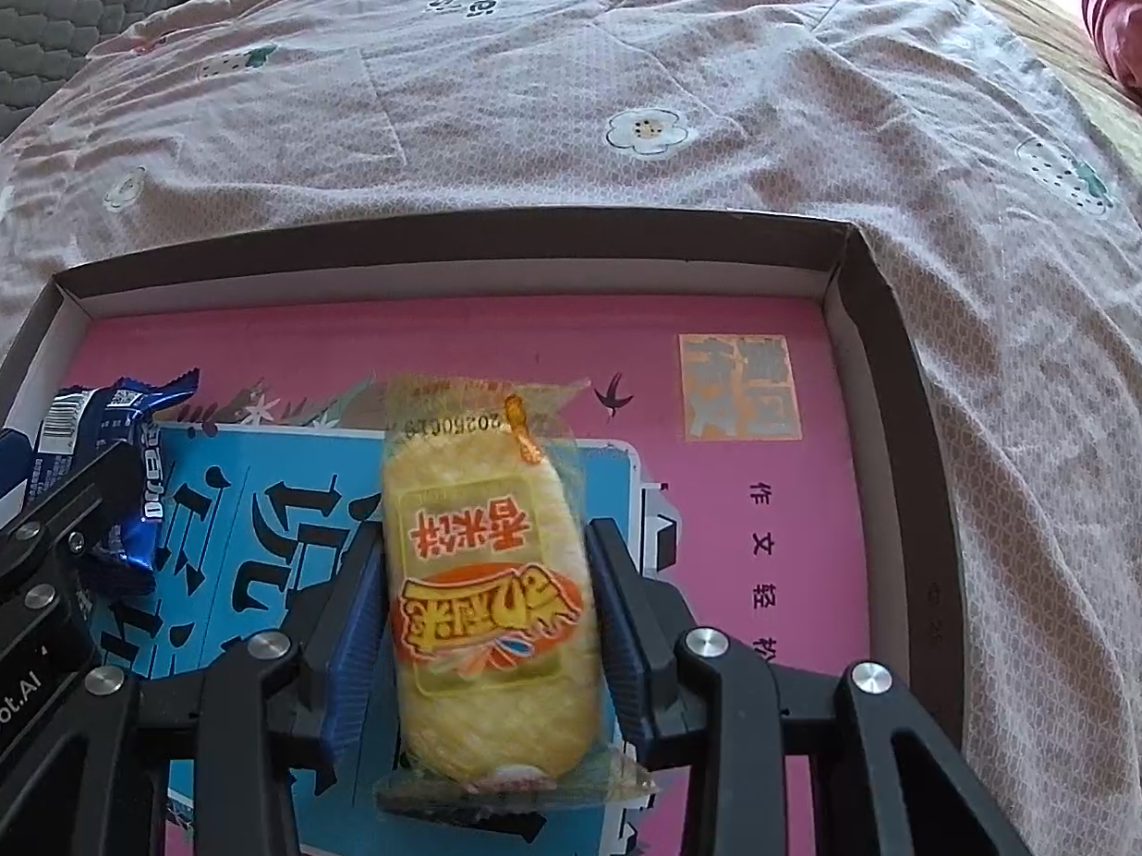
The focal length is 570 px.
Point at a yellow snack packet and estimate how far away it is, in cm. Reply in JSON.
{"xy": [493, 617], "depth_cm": 9.3}
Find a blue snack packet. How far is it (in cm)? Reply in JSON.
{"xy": [82, 421], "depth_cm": 14.6}
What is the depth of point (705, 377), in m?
0.146
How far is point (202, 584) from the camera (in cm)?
14.0
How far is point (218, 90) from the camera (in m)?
0.301
